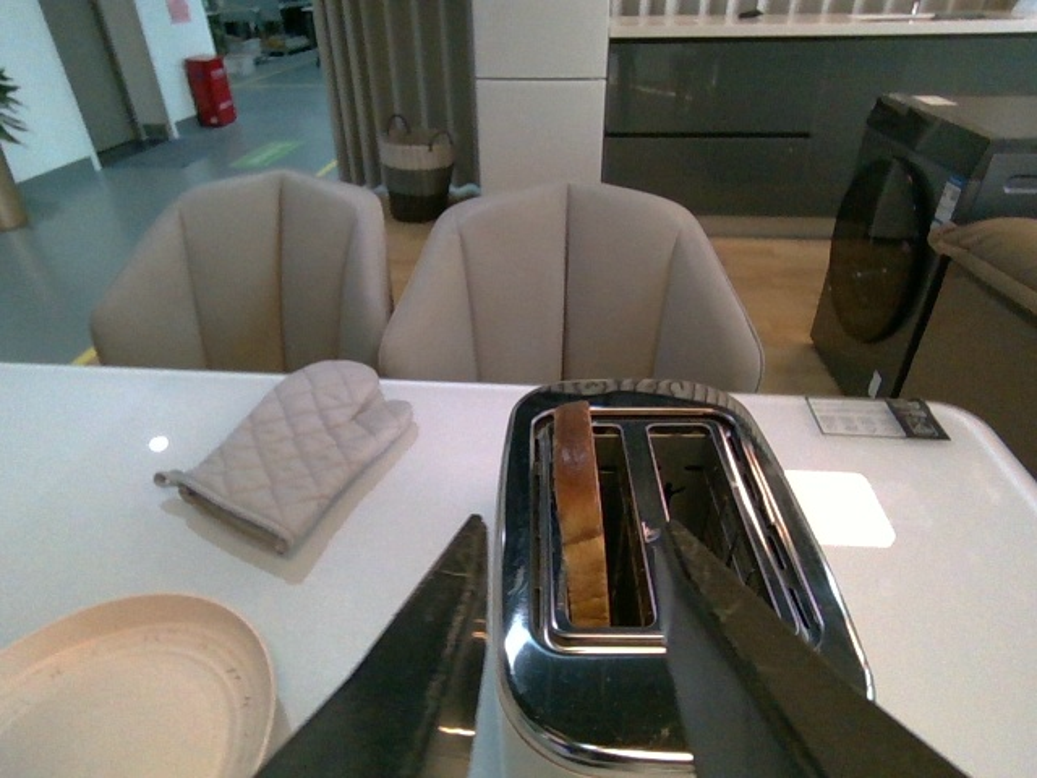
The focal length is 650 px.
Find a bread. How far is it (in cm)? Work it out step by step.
Position in the image: (577, 498)
Opposite edges: (557, 517), (602, 512)
Span in pixels = √((602 - 557)² + (517 - 512)²) = 45 px
Real span ≈ 2.0 cm
Depth = focal length × real span / span in pixels = 650 × 2.0 / 45 = 28.9 cm
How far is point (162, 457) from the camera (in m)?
0.66
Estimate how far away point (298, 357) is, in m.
1.02
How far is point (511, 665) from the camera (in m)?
0.26
